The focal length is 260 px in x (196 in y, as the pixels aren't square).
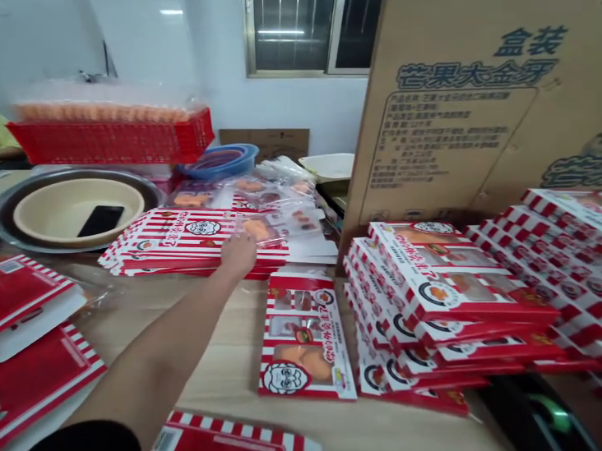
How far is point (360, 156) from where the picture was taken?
364mm

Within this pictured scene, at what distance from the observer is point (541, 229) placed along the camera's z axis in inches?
13.51

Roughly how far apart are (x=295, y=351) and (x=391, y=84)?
0.50 meters

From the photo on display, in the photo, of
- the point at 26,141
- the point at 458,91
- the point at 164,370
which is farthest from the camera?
the point at 26,141

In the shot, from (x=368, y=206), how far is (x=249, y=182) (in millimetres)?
465

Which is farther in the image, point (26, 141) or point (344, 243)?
point (26, 141)

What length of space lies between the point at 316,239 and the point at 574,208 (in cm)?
41.7

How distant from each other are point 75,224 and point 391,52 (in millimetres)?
848

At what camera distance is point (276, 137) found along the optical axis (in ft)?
6.26

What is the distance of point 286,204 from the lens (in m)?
0.75

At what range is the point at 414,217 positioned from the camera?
1.540 ft

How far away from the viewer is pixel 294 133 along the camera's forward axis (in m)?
1.88

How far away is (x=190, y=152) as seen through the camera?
65.5 cm

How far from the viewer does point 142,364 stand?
8.94 inches

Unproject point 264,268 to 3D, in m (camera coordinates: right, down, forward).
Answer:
(-0.085, 0.128, 0.601)

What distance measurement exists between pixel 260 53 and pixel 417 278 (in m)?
2.15

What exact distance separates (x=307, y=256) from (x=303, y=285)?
0.08 meters

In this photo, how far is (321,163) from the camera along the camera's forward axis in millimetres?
945

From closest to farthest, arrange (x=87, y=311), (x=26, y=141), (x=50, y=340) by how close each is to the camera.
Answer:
(x=50, y=340) → (x=87, y=311) → (x=26, y=141)

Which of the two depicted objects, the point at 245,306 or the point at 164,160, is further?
the point at 164,160

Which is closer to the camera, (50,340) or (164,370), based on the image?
(164,370)

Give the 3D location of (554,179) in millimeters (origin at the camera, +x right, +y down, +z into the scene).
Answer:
(395, -98, 438)

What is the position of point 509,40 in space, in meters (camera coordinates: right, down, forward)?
(0.219, -0.258, 0.264)
